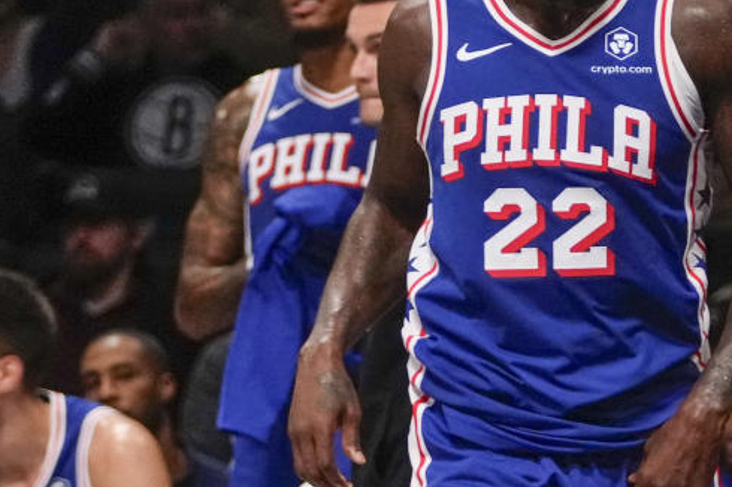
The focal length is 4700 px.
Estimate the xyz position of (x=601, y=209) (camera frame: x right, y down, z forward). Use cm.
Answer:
(38, -5, 751)

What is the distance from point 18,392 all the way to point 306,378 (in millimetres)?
3483

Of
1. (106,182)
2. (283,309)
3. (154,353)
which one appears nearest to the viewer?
(283,309)

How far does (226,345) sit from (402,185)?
20.9 feet

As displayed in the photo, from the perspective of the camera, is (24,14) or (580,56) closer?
(580,56)

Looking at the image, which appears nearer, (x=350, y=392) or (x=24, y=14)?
(x=350, y=392)

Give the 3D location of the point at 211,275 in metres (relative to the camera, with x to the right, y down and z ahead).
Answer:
(-0.38, 0.08, 11.56)

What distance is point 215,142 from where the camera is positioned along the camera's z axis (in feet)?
38.0

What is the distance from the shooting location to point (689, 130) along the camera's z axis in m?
7.60

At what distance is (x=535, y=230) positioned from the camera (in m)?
7.52

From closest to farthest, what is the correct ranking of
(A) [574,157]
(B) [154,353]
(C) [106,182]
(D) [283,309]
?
(A) [574,157] < (D) [283,309] < (B) [154,353] < (C) [106,182]

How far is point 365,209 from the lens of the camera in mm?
8222

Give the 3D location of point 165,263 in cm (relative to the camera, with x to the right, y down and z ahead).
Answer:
(-72, 7, 1681)

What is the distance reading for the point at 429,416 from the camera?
7843 millimetres

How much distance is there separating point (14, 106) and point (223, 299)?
8.84 meters

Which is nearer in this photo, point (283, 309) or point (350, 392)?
point (350, 392)

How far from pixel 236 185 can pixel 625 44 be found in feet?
13.3

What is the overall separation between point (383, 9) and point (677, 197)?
257 centimetres

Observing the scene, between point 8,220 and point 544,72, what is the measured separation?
35.2ft

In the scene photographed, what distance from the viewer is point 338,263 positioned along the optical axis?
818 cm

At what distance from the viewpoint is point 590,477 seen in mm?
7514

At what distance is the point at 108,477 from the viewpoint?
1097cm

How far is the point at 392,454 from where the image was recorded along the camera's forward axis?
9535 millimetres
